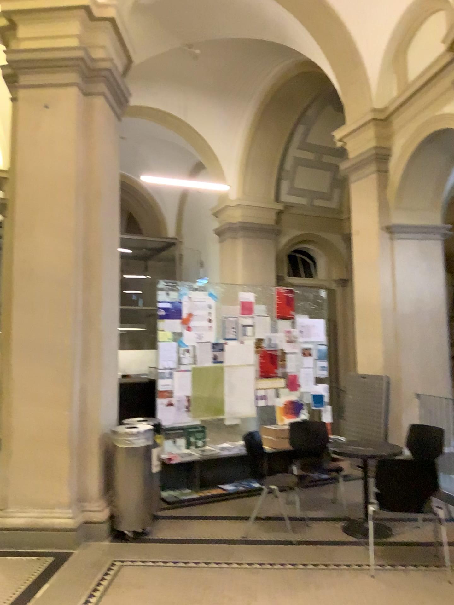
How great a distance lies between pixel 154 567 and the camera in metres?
3.69

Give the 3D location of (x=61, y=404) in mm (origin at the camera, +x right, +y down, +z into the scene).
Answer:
(-1408, 875, 4258)

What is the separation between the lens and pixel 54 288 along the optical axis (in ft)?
14.3

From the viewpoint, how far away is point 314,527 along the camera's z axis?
4.36 meters

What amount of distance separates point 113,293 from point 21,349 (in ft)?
3.33

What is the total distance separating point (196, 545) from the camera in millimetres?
4066

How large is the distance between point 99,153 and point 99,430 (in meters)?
2.57

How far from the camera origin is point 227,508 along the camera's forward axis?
4.85 metres

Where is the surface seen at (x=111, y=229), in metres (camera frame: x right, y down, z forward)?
(-1.13, -0.69, 4.88)

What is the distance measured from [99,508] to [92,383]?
1085mm

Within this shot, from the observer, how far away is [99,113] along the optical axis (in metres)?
4.77

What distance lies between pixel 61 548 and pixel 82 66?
13.6 feet

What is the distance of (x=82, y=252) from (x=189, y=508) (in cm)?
262

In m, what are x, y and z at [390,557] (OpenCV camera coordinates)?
(1.23, 1.96, 3.83)

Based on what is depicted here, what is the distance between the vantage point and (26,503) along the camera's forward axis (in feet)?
13.8

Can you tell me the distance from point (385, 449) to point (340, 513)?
2.76ft

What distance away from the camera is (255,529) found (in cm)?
435

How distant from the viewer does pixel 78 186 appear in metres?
4.48
